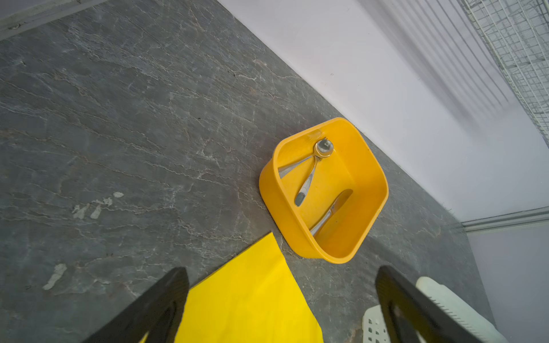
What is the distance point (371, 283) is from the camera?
334mm

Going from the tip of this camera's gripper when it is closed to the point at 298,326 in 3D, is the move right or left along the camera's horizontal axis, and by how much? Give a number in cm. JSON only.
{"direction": "right", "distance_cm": 2.7}

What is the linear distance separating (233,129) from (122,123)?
13.5 cm

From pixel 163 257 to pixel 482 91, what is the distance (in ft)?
2.248

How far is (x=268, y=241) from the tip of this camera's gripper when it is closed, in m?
0.168

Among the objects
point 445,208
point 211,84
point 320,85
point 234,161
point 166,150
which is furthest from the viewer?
point 445,208

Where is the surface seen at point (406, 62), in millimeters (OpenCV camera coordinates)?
(291, -224, 436)

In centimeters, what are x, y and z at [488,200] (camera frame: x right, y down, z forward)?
(72.5, 10.3, 66.0)

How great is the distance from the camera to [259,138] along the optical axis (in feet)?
1.058

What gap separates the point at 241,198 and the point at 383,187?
0.883 ft

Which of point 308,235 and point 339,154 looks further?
point 339,154

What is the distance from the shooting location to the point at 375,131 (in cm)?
56.3

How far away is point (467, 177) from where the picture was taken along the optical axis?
2.003 feet

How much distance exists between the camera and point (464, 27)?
0.378 meters

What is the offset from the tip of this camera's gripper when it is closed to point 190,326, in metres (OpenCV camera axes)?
(-0.081, 0.088, 0.087)

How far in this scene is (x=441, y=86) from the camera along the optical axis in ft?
1.488

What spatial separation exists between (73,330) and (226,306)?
11.7 cm

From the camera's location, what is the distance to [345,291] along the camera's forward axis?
0.973 feet

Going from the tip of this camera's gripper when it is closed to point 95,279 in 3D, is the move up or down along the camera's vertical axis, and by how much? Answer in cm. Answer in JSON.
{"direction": "down", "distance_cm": 3.6}

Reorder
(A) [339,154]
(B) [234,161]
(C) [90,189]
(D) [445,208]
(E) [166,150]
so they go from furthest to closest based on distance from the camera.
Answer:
(D) [445,208], (A) [339,154], (B) [234,161], (E) [166,150], (C) [90,189]

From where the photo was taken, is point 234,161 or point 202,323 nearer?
point 202,323

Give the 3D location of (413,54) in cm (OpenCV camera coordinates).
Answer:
(29.8, -23.4, 42.4)

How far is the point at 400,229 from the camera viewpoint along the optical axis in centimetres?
45.7

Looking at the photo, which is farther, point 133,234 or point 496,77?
point 496,77

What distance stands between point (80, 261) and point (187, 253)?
8.2cm

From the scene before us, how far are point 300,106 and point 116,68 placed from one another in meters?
0.313

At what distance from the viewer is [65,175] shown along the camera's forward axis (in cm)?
17.5
